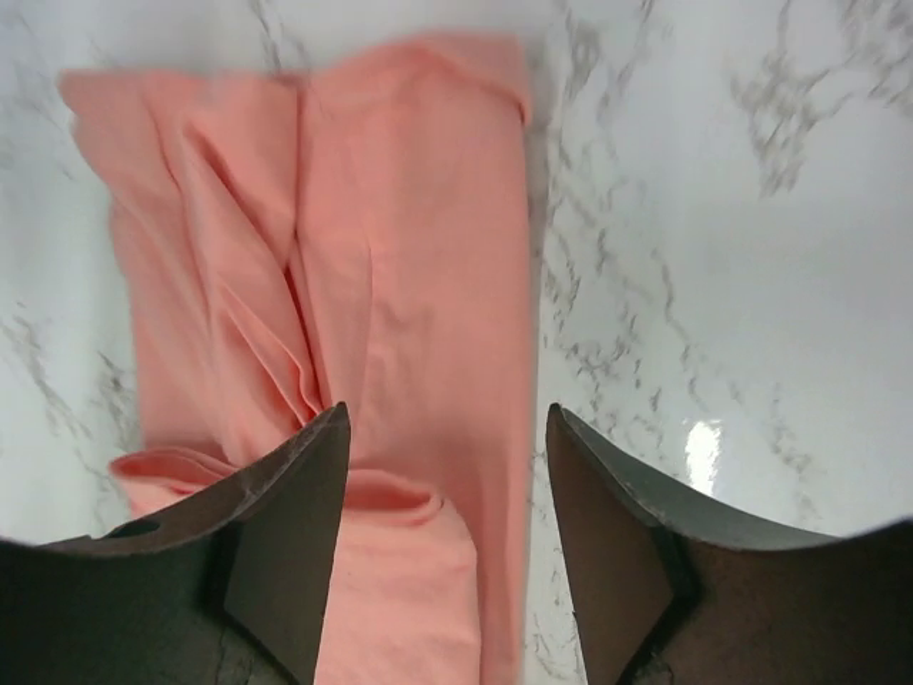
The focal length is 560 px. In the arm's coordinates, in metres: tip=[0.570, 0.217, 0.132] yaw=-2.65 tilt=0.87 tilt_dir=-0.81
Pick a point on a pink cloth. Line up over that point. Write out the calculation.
Pink cloth: pixel (321, 231)
Going straight down, the gripper lands at: (518, 382)
Offset right in the picture ≈ -0.092 m
Offset up in the picture ≈ 0.071 m
Picture right, in the arm's axes = (cos(yaw), sin(yaw)) = (cos(-2.65), sin(-2.65)) = (-0.882, -0.472)
Picture up, in the arm's axes = (-sin(yaw), cos(yaw)) = (0.472, -0.882)
Move = offset right · picture right + offset up · picture up = -0.092 · (-0.882, -0.472) + 0.071 · (0.472, -0.882) = (0.115, -0.019) m
Target = tip + move = (0.570, 0.217) + (0.115, -0.019) = (0.685, 0.198) m
Length of the move = √(0.115² + (-0.019)²) = 0.117 m
Lined up already (within 0.02 m)? 0.117 ≥ 0.02, so no
